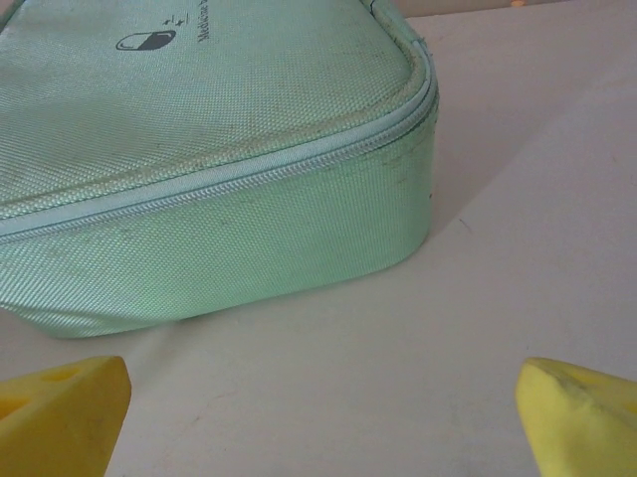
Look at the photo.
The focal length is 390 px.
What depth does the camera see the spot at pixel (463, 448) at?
13.9 cm
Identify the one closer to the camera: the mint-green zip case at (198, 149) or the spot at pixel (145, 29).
The mint-green zip case at (198, 149)
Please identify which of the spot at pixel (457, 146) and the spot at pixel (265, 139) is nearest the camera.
The spot at pixel (265, 139)
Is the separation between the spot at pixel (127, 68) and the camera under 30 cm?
Yes
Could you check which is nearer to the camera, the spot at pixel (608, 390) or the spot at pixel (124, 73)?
The spot at pixel (608, 390)
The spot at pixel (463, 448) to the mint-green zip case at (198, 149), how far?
14.2 cm
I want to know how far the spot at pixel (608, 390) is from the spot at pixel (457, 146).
18.8 cm
